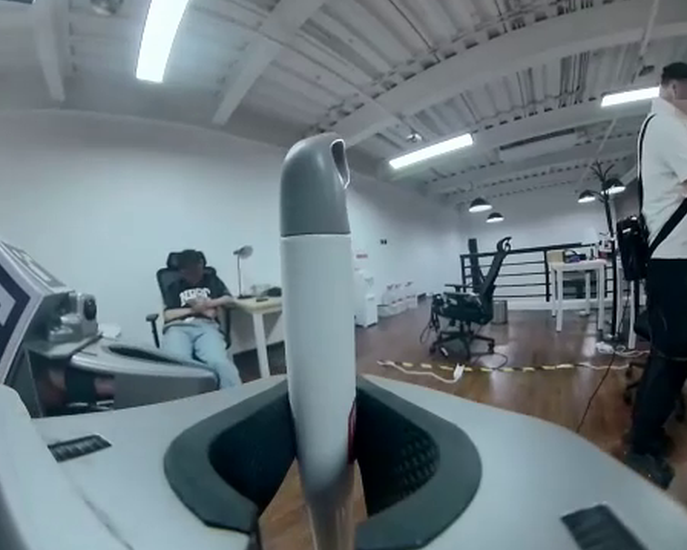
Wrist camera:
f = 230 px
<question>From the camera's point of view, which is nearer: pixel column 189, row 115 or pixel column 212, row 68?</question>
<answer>pixel column 212, row 68</answer>
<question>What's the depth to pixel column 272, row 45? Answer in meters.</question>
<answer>1.87</answer>
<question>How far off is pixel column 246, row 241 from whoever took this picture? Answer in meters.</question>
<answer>3.98</answer>
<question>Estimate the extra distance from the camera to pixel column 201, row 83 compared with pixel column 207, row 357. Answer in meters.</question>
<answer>0.61</answer>
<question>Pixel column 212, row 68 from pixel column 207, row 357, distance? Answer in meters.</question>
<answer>4.00</answer>
